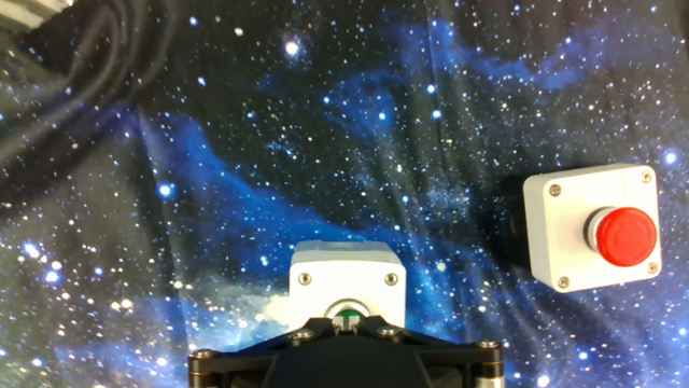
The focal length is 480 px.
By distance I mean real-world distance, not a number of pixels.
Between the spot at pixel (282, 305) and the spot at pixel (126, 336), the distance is 11.5 cm.
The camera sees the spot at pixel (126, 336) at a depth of 35.6 cm.
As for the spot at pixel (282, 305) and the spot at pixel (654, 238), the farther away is the spot at pixel (282, 305).
